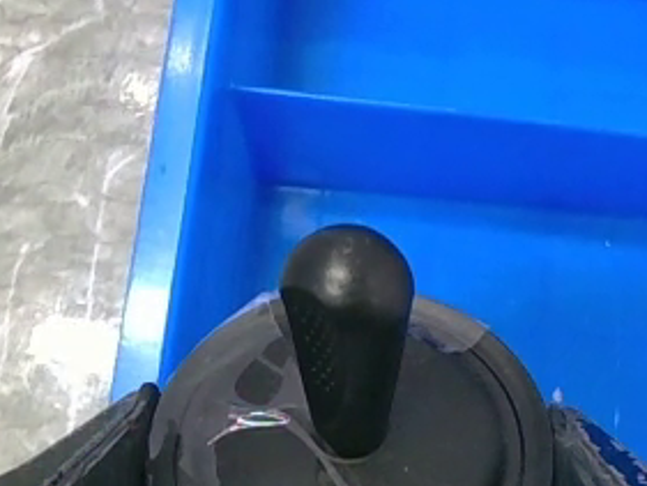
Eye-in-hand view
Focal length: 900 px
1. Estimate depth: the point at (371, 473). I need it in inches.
Approximately 4.7 in.
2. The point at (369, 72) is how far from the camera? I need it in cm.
Approximately 29.0 cm.
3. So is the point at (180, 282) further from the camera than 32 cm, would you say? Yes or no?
No.
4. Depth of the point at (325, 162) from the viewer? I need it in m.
Approximately 0.260 m.
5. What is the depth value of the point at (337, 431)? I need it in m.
Approximately 0.115 m.
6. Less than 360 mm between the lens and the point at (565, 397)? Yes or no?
Yes.
